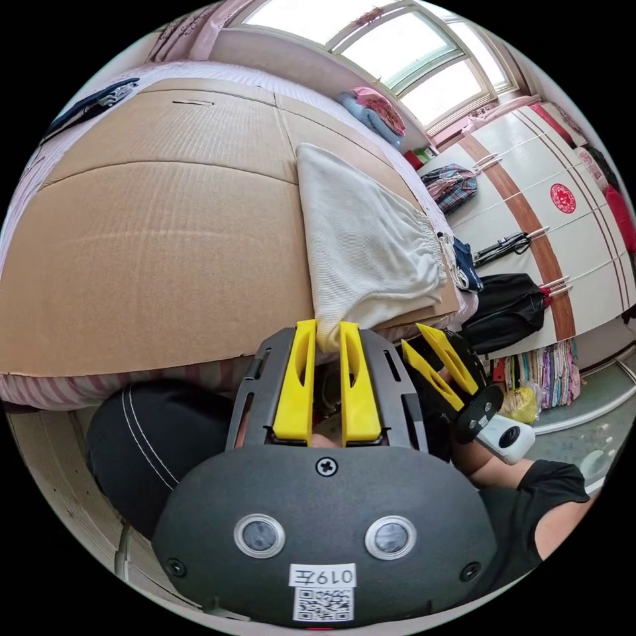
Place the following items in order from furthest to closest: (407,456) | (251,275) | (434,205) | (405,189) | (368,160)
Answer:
(434,205), (405,189), (368,160), (251,275), (407,456)

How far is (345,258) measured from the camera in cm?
26.5

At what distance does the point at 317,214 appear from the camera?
257 mm

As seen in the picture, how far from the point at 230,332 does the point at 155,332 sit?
0.08 metres

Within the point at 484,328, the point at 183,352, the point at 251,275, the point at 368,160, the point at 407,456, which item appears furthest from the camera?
the point at 484,328

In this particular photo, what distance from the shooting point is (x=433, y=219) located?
3.355 ft

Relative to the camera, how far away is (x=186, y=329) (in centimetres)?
15.2

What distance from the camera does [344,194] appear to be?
292 mm

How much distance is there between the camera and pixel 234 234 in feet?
0.67

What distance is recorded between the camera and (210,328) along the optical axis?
0.545 feet

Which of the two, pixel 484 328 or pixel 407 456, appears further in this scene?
pixel 484 328

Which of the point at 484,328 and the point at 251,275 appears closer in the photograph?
the point at 251,275

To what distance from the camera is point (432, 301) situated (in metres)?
0.46

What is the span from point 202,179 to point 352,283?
0.27 meters

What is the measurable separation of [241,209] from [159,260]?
13.0cm

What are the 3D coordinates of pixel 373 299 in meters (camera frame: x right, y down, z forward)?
(0.085, -0.035, 0.295)

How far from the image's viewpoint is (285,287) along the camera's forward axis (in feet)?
0.75

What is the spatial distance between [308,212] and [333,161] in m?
0.19

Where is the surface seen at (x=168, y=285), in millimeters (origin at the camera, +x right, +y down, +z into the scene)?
(-152, -35, 148)

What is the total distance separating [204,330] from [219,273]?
0.213 ft

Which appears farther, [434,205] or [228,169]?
[434,205]

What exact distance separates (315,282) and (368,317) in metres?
0.10

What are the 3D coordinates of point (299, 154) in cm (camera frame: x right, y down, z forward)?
(-4.2, -33.6, 28.4)
